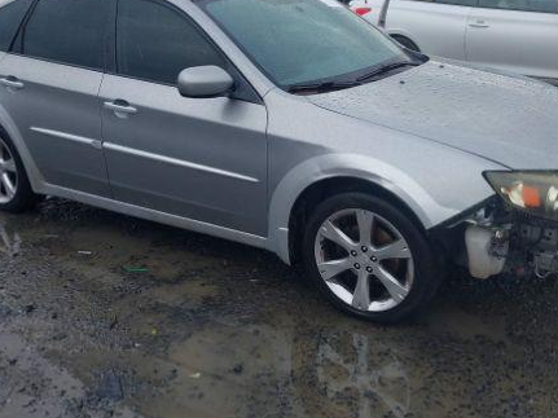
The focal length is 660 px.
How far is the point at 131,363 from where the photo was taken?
3177 mm

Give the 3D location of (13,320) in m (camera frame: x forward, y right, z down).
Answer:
(3.61, -1.40, 0.58)

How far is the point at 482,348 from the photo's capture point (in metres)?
3.10

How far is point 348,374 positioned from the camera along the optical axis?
2.98 metres

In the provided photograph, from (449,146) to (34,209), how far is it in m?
3.31

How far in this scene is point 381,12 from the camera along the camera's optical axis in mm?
7905

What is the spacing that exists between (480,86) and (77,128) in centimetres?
246

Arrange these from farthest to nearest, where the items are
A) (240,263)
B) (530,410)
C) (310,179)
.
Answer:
(240,263) > (310,179) > (530,410)

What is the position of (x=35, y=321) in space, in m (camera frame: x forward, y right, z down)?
(3.58, -1.28, 0.59)

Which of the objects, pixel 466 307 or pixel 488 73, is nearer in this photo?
pixel 466 307

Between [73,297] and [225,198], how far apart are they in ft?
3.42

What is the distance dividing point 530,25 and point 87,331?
19.3 ft

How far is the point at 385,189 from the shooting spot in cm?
302

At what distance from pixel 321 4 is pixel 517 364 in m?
2.61

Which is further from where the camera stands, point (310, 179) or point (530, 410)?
point (310, 179)

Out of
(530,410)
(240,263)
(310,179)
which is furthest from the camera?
(240,263)

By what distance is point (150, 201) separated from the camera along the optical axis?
394cm

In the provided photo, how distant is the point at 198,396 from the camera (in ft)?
9.56

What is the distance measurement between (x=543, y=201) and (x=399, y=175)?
643 mm

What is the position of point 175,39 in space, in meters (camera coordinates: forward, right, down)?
(3.70, -0.58, -0.96)

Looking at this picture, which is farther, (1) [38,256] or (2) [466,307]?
(1) [38,256]

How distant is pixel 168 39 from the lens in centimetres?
373

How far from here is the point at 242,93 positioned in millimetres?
3418
